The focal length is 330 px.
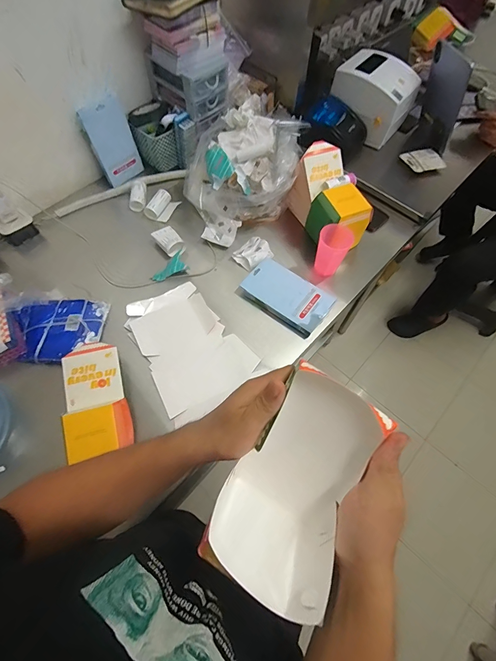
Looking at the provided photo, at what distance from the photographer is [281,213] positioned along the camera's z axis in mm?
916

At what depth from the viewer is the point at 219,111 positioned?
3.042ft

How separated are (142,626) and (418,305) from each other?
5.325 feet

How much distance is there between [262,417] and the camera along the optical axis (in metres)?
0.313

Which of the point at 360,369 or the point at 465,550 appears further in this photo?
the point at 360,369

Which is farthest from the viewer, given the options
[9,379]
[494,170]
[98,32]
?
[494,170]

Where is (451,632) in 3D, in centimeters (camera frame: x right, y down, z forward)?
(69.6, 103.2, 111.4)

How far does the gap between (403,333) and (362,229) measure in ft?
3.204

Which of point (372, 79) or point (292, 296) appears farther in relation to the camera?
point (372, 79)

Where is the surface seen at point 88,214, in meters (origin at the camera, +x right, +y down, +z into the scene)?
(-0.449, -0.329, 0.919)

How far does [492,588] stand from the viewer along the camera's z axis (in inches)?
45.66

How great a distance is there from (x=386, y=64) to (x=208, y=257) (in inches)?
31.26

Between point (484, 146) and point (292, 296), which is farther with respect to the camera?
point (484, 146)

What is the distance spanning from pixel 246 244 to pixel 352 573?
0.733m

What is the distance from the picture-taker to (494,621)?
1.108m

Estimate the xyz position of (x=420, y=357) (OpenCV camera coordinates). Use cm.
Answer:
(83.6, 13.2, 157.4)

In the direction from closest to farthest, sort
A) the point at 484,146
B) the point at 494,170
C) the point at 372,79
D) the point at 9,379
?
the point at 9,379, the point at 372,79, the point at 484,146, the point at 494,170

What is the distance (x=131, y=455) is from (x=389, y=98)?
1.101 m

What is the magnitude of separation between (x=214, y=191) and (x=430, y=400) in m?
1.318

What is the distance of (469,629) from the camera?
43.58 inches

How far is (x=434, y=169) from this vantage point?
0.979 meters

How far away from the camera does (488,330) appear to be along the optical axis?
160.7 centimetres

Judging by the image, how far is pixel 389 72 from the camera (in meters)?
0.949
